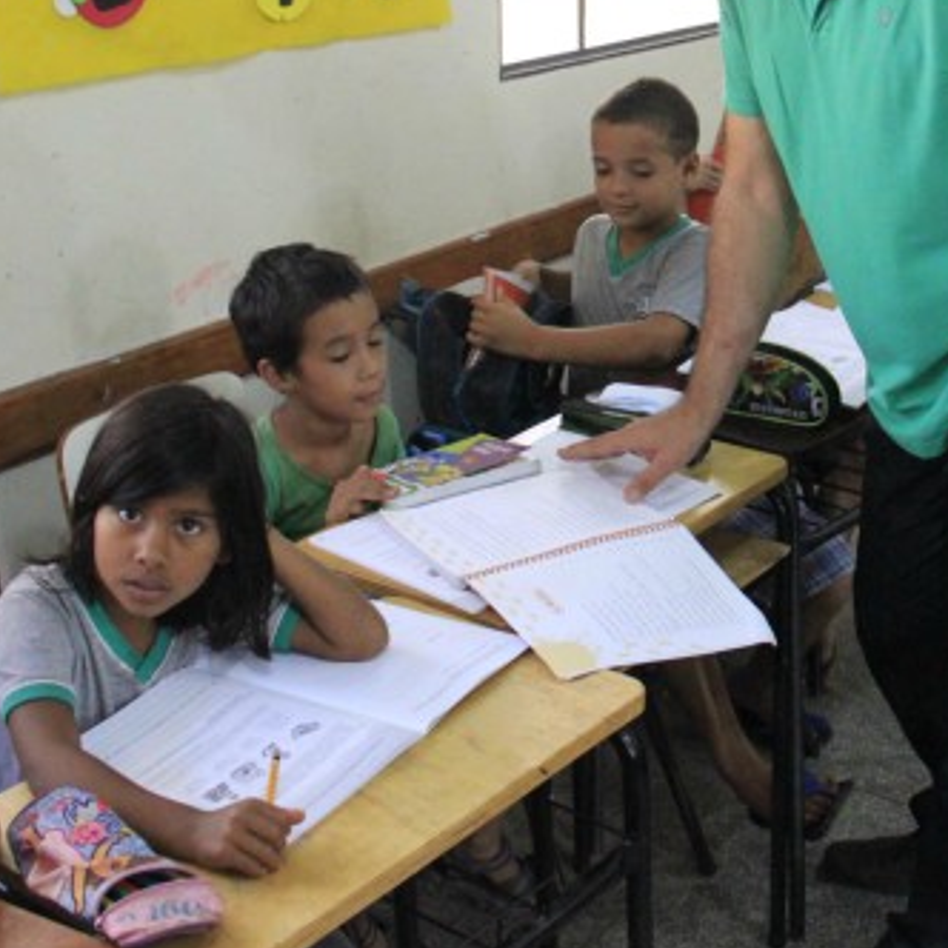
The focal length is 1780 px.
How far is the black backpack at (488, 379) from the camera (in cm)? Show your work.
Opposite edges: (393, 321), (570, 321)
Actual size ≈ 29.2 cm
Apparent size = 570 − 393 = 177 px
Distance from the camera = focal length × actual size ÷ apparent size = 1780 × 29.2 ÷ 177 = 293.6 cm
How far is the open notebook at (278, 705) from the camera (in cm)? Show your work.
Opposite edges: (86, 746), (523, 644)
Actual size ≈ 40.8 cm
Apparent size = √((523 − 86)² + (746 − 644)²) = 449 px
Distance from the camera = focal length × actual size ÷ apparent size = 1780 × 40.8 ÷ 449 = 161.7 cm
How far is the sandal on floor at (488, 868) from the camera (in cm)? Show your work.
Opposite edges: (476, 834), (520, 900)
Actual size ≈ 10.6 cm
Apparent size = √((520 − 476)² + (900 − 834)²) = 79 px
Distance from the camera = focal length × actual size ÷ apparent size = 1780 × 10.6 ÷ 79 = 238.8 cm
